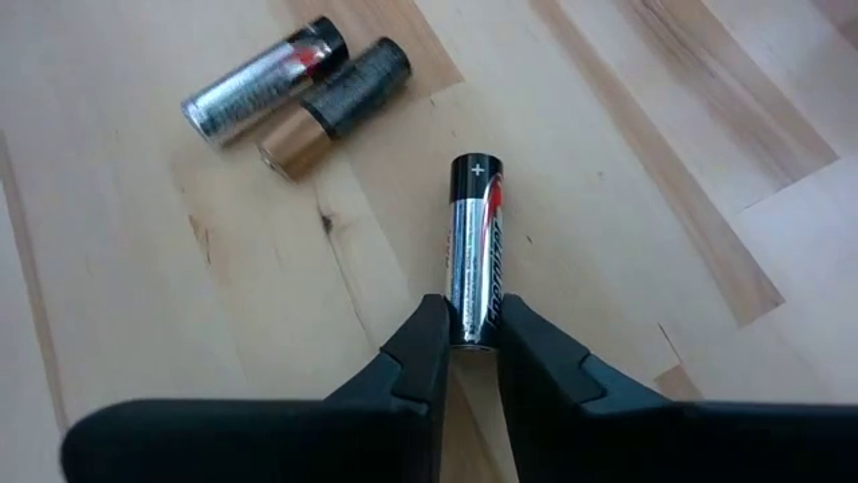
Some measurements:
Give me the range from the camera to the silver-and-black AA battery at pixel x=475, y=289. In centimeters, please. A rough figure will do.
9
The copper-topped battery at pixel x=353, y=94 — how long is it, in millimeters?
44
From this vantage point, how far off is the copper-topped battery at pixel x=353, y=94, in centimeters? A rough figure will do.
11
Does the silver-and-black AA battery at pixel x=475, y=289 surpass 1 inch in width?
no
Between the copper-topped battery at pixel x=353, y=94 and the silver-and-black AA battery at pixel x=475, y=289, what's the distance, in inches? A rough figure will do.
2
